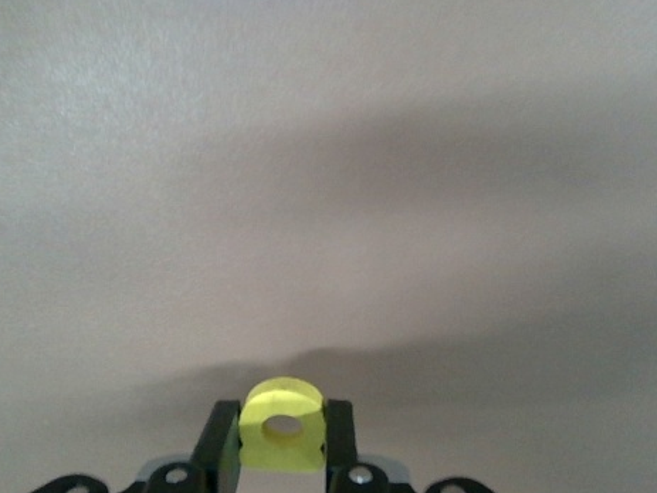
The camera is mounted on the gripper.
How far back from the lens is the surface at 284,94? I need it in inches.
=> That's 6.5 in.
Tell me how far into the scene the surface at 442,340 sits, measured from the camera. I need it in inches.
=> 7.2 in from the camera.
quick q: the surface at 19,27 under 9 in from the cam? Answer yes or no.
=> yes
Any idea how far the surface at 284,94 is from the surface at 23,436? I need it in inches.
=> About 6.0 in apart.
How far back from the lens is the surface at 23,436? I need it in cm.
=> The depth is 19.5 cm.
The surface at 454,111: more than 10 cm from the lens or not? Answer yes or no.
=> yes
